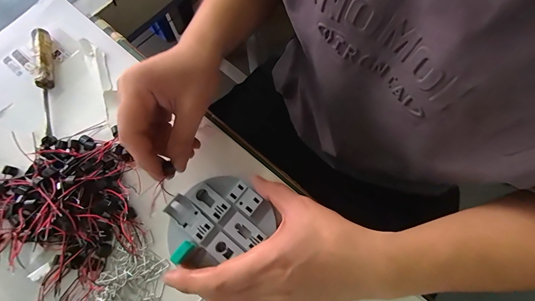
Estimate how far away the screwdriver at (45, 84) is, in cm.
33.0
